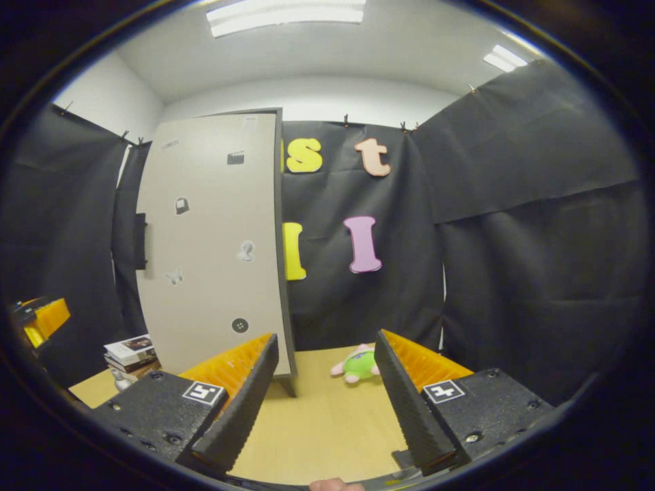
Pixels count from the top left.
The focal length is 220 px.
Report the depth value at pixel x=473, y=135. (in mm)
Approx. 664 mm.
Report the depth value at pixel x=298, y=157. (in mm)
Approx. 1019 mm.
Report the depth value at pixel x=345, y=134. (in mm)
Approx. 1062 mm.
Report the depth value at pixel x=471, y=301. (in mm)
Approx. 786 mm.
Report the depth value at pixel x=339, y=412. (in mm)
Approx. 437 mm.
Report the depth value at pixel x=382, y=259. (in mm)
Approx. 993 mm.
